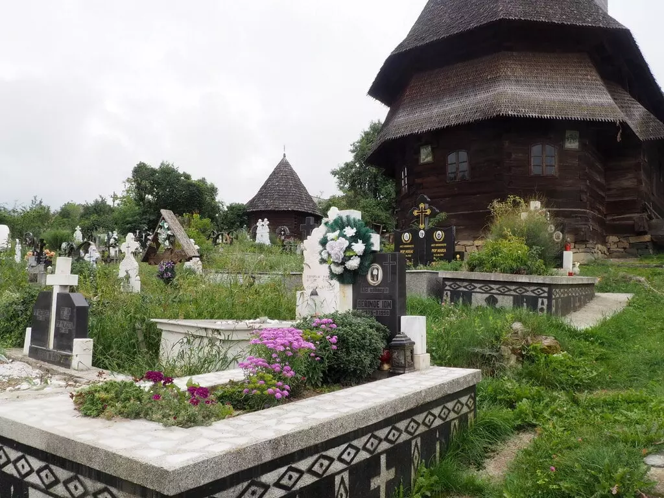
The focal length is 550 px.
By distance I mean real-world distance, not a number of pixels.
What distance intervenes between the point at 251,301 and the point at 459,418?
497 cm

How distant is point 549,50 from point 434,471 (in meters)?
18.1

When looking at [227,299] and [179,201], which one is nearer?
[227,299]

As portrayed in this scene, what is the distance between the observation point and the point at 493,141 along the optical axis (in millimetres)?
18344

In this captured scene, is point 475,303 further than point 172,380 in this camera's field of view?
Yes

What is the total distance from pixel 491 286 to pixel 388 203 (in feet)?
61.8

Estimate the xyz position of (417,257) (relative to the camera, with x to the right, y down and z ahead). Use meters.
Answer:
(2.08, 0.21, 13.38)

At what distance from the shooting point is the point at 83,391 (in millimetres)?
3705

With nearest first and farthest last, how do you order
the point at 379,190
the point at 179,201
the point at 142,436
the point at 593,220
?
the point at 142,436 < the point at 593,220 < the point at 379,190 < the point at 179,201

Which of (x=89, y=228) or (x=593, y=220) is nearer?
(x=593, y=220)

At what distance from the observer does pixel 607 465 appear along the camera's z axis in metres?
3.62

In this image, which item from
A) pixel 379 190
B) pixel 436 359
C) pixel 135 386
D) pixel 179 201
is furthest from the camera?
pixel 179 201

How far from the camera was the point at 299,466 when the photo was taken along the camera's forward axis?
309 centimetres

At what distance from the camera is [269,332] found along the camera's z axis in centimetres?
488

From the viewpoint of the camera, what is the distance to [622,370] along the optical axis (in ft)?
22.2

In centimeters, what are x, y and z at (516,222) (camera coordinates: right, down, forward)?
(399, -57, 1187)

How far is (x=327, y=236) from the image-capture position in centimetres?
668

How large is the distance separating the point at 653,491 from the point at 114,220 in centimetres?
4327

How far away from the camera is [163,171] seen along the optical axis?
1510 inches

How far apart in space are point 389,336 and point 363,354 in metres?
0.71

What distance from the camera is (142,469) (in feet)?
8.26

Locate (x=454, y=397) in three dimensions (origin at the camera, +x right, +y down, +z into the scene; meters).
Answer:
(1.08, 1.31, 4.87)

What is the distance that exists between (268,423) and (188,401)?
0.59 metres
